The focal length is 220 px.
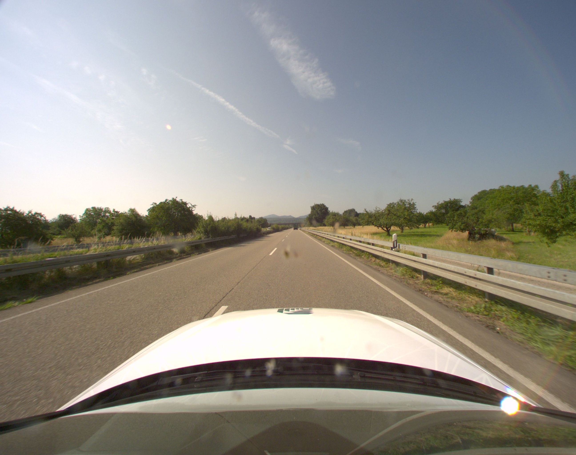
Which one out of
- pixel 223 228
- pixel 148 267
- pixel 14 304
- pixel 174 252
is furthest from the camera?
pixel 223 228

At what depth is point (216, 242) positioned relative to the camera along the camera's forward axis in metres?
18.8

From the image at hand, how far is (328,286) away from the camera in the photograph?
5.49 metres

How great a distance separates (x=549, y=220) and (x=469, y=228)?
57.7ft

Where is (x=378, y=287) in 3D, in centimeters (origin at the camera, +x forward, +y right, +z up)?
(535, 214, -151)

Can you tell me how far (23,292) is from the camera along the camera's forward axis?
5.47m

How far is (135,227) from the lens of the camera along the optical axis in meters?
45.7

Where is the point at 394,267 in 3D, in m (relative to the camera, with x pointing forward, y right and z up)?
(7.65, 3.63, -1.43)

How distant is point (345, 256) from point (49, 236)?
177ft

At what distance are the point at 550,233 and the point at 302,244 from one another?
605 inches

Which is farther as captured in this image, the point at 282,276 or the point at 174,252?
the point at 174,252

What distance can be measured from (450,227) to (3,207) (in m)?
65.1

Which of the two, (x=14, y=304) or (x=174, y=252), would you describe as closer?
(x=14, y=304)

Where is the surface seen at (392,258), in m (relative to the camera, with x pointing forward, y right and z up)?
(7.13, 3.33, -1.07)

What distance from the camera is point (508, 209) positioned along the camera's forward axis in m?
36.1

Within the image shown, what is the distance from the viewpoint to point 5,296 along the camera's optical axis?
5.08m

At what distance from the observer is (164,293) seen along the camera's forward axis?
511 centimetres

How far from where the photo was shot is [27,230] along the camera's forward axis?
1321 inches

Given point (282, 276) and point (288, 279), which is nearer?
point (288, 279)

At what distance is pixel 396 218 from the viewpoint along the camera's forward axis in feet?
128

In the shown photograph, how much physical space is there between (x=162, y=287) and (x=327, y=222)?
7543cm

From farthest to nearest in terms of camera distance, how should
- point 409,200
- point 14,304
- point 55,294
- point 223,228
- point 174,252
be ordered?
point 409,200, point 223,228, point 174,252, point 55,294, point 14,304

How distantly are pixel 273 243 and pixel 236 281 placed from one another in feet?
45.8
